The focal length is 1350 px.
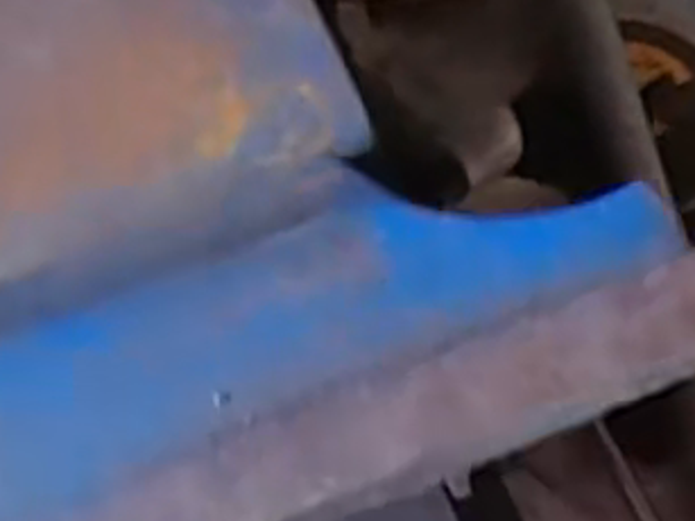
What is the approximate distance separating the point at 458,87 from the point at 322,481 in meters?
0.336

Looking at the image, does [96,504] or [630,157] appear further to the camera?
[630,157]

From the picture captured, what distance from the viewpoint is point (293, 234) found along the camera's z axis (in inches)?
14.02

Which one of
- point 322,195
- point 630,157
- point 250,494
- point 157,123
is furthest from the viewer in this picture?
point 630,157

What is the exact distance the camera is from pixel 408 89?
2.010ft

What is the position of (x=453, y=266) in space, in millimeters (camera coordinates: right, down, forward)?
(27, 2, 347)

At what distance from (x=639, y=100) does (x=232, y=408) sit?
1.127 ft

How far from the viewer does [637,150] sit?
0.619 m

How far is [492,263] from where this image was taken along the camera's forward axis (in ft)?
1.133

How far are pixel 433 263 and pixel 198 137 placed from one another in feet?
0.393

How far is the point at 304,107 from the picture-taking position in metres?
0.437

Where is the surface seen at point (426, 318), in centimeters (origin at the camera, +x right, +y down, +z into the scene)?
(2.0, 1.4, 33.8)

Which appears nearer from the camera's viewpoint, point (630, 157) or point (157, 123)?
point (157, 123)

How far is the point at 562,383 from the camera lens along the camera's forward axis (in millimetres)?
325

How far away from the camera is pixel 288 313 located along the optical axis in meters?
0.344

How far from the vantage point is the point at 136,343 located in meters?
0.348

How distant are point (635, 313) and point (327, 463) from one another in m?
0.082

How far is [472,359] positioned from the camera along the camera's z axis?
12.88 inches

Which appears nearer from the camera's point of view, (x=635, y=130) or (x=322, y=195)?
(x=322, y=195)

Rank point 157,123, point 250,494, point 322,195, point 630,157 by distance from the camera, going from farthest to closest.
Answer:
point 630,157
point 157,123
point 322,195
point 250,494

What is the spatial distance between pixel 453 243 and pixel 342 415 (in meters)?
0.057

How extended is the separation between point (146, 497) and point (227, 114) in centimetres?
15.7

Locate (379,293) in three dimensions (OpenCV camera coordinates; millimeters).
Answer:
(8, 8, 343)
